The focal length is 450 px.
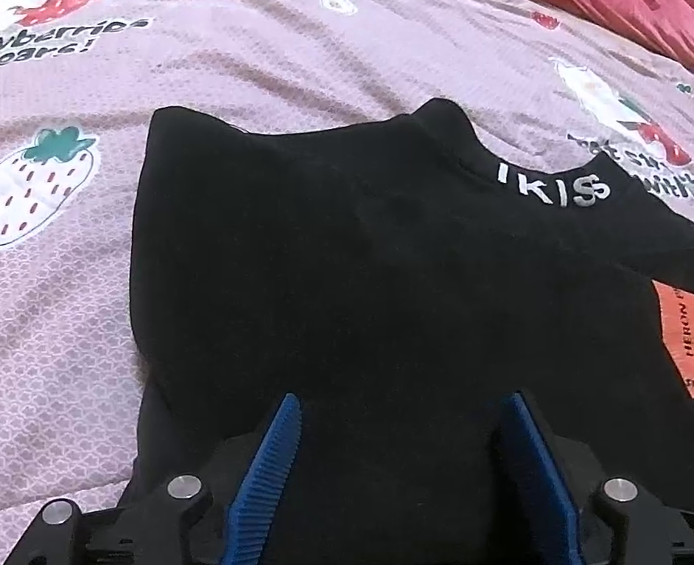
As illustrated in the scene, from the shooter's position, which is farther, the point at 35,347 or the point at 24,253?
the point at 24,253

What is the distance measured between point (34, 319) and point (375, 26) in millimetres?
322

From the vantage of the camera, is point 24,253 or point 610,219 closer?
point 24,253

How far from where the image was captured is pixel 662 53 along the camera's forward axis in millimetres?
743

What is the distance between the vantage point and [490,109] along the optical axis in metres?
0.288

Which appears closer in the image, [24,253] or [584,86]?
[24,253]

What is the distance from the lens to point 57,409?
0.380 ft

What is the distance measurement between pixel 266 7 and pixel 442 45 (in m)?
0.149

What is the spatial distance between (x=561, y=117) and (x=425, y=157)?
0.182m

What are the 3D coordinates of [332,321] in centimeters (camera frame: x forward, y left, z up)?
(13.8, 0.4, -1.2)

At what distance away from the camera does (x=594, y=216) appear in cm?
23.1

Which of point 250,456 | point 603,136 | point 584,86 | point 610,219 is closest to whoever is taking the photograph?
point 250,456

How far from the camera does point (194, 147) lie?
157mm

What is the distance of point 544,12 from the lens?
55.7 cm

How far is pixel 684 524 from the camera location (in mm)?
57

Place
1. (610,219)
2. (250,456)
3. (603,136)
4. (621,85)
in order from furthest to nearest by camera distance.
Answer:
1. (621,85)
2. (603,136)
3. (610,219)
4. (250,456)

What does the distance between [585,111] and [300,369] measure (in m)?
0.355

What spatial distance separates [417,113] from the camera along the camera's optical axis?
0.227 meters

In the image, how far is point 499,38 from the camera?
0.390 m

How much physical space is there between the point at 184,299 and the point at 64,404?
0.173 ft

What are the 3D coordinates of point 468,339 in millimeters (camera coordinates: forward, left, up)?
(148, -41, -19)

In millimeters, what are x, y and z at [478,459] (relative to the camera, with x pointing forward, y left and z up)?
(115, -36, -49)

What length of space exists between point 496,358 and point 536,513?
0.071 meters
